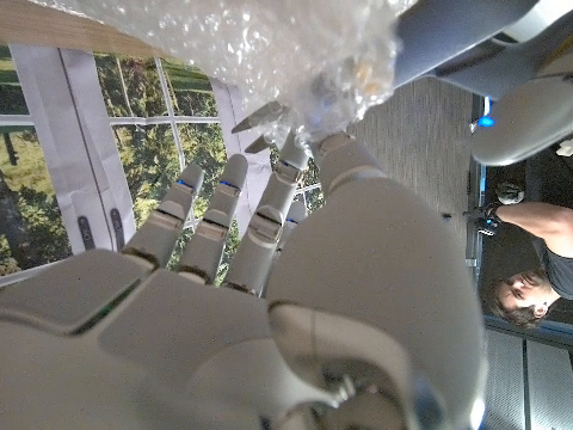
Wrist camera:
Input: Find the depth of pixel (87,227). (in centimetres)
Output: 42
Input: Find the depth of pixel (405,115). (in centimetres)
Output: 174
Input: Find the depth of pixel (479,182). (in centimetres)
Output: 159
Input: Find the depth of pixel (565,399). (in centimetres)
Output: 132
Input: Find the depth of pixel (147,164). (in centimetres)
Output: 49
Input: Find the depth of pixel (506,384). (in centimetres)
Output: 144
